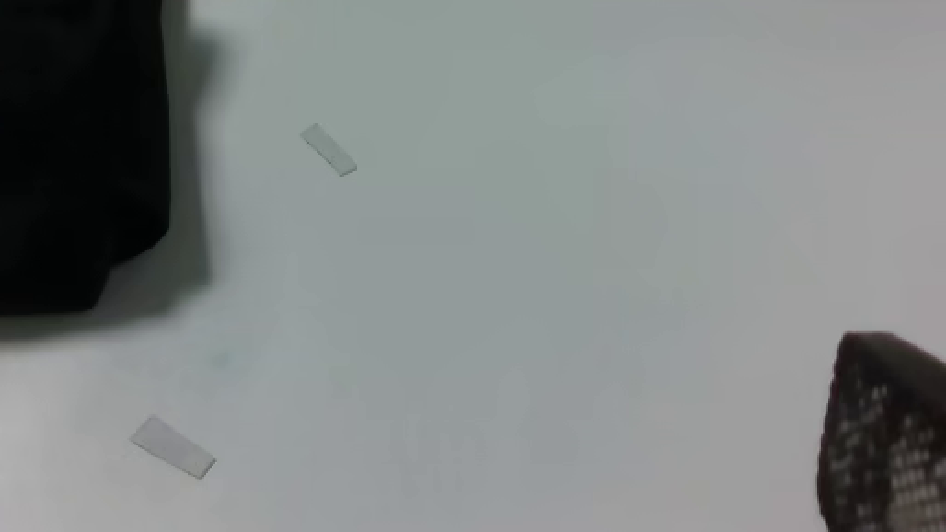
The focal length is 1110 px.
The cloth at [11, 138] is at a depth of 39.3cm.
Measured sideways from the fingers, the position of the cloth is 12.4cm left.
